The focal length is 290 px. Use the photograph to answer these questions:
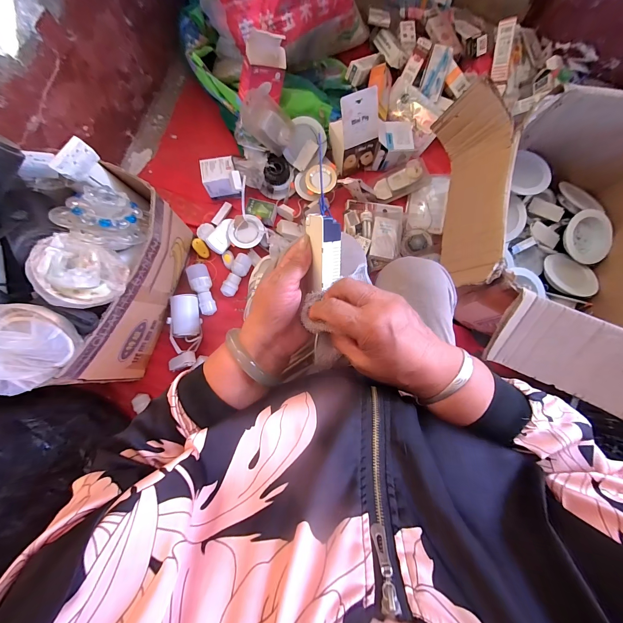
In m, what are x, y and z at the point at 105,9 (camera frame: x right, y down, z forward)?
(-0.490, -0.720, 0.684)

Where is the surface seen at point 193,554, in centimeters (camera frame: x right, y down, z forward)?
(-6.7, 13.9, 16.4)

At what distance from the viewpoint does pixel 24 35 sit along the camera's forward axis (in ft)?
1.83

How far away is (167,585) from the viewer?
0.448 feet

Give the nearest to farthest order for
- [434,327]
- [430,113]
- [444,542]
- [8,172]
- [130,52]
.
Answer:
[444,542] → [434,327] → [8,172] → [130,52] → [430,113]

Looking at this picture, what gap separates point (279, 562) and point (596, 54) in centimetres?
168.2

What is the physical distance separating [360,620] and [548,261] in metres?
0.90

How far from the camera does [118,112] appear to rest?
2.637 feet

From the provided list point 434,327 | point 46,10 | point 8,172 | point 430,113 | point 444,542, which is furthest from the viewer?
point 430,113

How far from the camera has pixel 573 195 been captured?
0.78m

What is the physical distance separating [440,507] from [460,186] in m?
0.69

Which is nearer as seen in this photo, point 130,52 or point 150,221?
point 150,221

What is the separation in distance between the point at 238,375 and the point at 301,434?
85 mm

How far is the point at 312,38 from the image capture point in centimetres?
83.0

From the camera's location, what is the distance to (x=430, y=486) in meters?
0.19

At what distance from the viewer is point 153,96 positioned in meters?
0.91

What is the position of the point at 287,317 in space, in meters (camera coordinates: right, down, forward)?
(-0.023, 0.005, 0.277)

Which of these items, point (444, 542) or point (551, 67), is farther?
point (551, 67)

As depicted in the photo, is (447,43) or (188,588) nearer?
(188,588)

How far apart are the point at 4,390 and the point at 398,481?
0.65 metres

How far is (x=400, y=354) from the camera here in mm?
232

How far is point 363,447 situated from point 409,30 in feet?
4.25

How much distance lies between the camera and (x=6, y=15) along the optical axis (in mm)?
525
